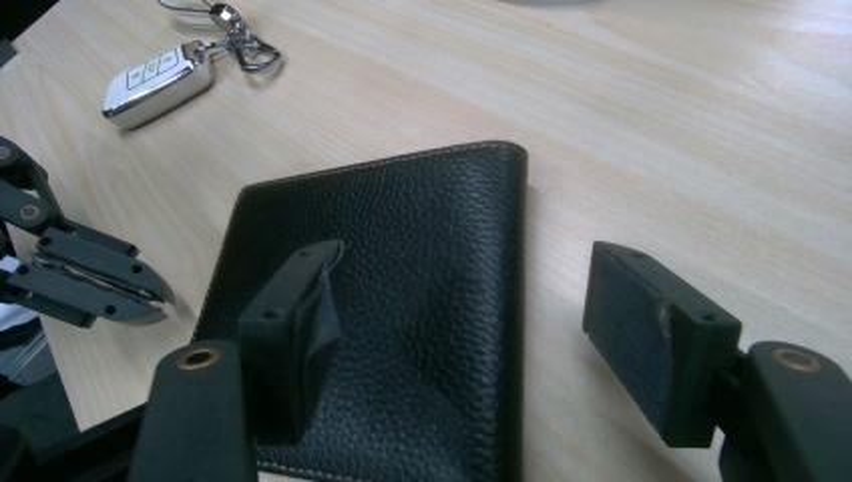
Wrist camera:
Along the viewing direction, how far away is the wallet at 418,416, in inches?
~4.4 in
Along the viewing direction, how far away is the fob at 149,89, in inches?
~9.3 in
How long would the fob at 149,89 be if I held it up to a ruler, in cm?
~6.7 cm
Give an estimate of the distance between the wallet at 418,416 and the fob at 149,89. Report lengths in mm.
~233 mm
